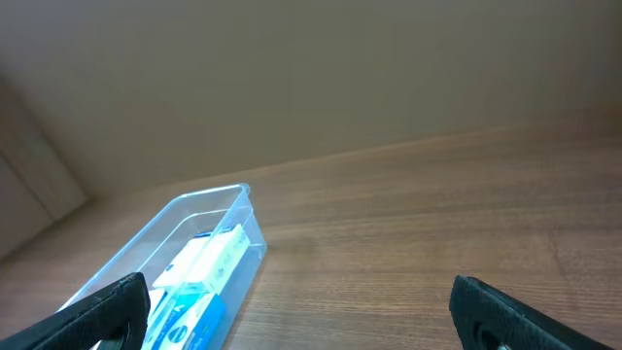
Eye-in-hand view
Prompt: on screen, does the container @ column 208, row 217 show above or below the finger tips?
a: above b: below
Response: a

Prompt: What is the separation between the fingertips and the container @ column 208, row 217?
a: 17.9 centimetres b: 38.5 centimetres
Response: b

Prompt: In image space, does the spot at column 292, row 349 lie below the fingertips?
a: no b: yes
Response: b

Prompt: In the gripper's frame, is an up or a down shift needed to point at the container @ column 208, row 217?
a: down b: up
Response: a

